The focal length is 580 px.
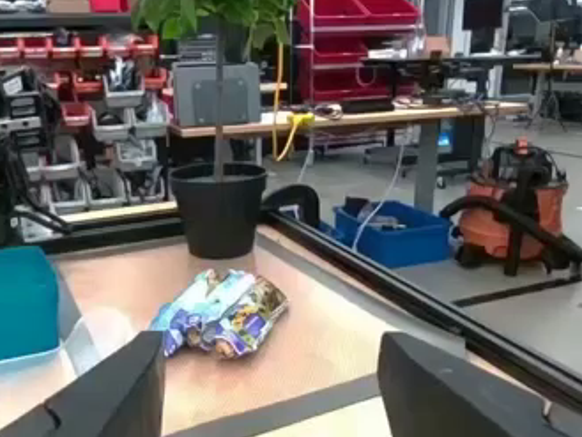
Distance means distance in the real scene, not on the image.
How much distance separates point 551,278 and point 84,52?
2.014 m

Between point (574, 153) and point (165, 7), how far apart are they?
4.674 meters

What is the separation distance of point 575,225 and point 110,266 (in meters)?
2.926

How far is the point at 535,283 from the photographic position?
2381mm

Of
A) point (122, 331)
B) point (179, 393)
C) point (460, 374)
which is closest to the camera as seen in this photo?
point (460, 374)

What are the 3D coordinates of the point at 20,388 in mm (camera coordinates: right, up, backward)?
(-205, -128, -403)

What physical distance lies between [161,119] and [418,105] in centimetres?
121.4

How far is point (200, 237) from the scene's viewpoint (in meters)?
0.654

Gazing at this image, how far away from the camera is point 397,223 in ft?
8.913

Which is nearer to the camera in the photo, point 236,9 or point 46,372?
point 46,372

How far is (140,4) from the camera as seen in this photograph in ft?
1.870

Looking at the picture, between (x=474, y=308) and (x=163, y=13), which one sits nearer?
(x=163, y=13)

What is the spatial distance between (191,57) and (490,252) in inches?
57.40

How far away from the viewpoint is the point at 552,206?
2.471 meters

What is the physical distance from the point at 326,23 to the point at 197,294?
3.368m

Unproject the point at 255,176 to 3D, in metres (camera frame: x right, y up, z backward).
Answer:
(-0.043, 0.048, -0.663)

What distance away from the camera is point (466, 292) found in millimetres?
2309

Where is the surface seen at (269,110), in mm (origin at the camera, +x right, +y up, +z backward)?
(-97, 445, -2416)

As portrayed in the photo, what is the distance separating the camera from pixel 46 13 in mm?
1952

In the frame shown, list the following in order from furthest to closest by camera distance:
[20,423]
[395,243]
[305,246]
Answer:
[395,243], [305,246], [20,423]

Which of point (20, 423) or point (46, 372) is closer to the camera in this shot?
point (20, 423)

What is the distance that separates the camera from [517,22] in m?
4.795

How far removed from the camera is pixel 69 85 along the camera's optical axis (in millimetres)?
2048
